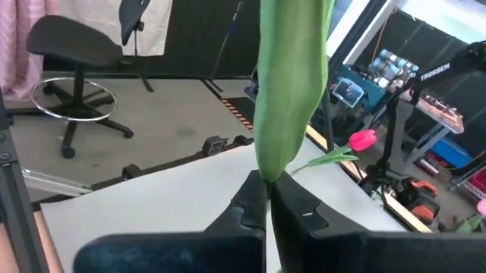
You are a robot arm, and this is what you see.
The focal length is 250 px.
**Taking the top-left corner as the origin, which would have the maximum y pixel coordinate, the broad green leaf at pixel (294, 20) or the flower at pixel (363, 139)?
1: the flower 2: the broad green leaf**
1: the flower

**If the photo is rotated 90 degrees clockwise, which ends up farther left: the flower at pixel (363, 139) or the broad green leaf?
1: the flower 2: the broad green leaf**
1: the flower

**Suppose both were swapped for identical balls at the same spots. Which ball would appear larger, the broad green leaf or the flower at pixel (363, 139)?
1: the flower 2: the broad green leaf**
2: the broad green leaf

